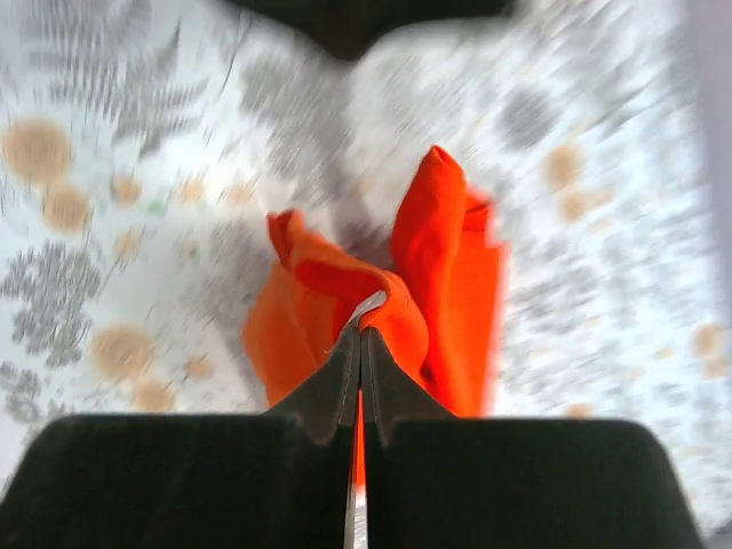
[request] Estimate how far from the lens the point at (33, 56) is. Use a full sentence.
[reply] From the lens, the point at (33, 56) is about 28.7 centimeters away.
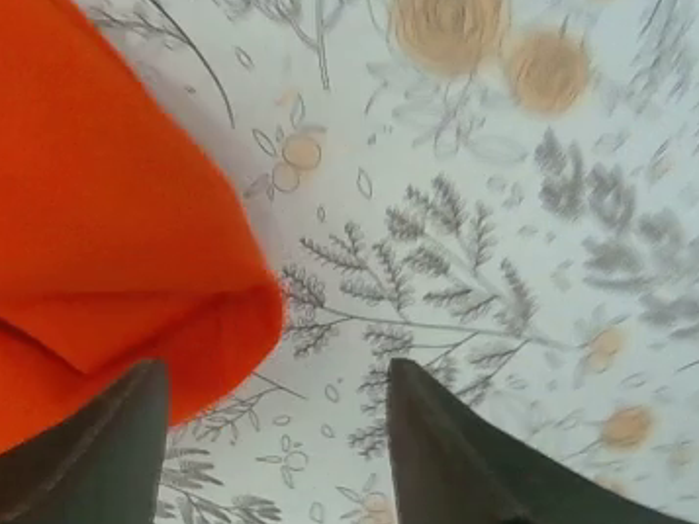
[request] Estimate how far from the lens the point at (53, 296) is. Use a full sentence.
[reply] From the lens, the point at (53, 296) is about 20.3 centimeters away.
